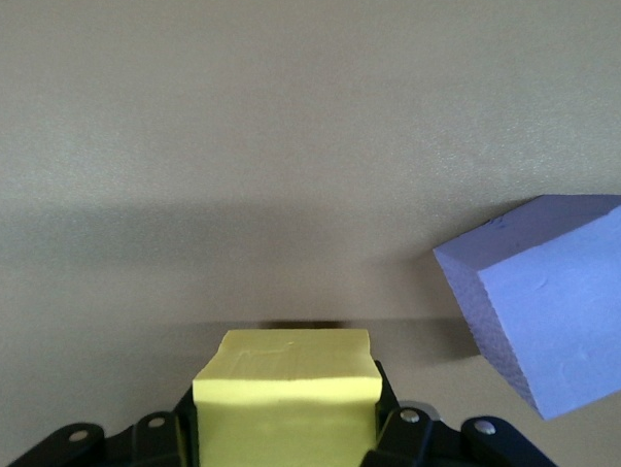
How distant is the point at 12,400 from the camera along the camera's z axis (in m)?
0.210

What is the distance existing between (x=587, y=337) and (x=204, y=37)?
20.1cm

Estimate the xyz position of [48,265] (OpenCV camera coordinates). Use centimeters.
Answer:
(-13.2, 1.6, 20.2)

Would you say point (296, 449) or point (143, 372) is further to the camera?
point (143, 372)

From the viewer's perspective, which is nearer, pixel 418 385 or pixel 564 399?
pixel 564 399

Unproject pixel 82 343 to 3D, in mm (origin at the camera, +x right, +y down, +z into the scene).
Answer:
(-116, 56, 204)

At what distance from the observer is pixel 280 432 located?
125 mm

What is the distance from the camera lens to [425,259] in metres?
0.192

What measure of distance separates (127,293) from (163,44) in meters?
0.122

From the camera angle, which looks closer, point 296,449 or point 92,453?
point 92,453

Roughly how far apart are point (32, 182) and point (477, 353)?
23.6cm

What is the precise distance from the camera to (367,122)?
18.7 cm

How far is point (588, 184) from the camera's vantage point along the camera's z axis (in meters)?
0.185

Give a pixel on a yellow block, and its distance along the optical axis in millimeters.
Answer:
[287, 380], 125 millimeters

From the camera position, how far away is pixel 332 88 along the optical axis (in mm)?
187

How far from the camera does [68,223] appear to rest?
0.199 metres

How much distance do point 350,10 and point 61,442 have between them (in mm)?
194

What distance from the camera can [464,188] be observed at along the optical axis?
188 mm
